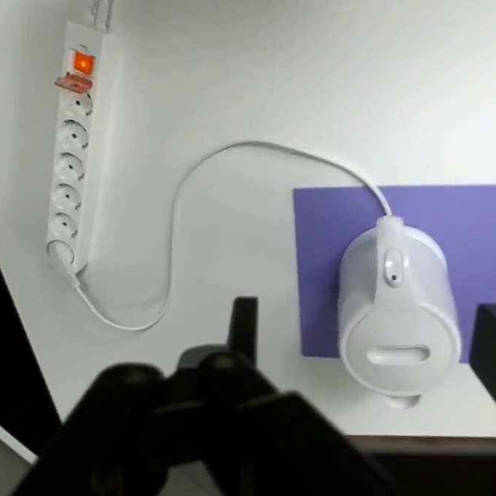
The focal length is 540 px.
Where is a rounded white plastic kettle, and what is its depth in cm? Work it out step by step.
Location: (398, 339)
Edge pixels: (377, 220), (409, 398)
Size in the image = √((409 - 377)² + (398 - 220)²) = 181 px
Actual size ≈ 20.8 cm
Distance from the camera = focal length × actual size / size in the image = 540 × 20.8 / 181 = 62.1 cm
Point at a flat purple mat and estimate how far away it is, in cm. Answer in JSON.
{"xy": [481, 246], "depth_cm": 66.7}
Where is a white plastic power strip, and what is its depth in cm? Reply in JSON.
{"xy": [94, 156], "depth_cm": 68.2}
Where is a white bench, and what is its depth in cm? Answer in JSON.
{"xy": [237, 74], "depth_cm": 63.0}
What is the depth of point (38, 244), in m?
0.785
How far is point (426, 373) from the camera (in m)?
0.587
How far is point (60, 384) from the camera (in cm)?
90.5
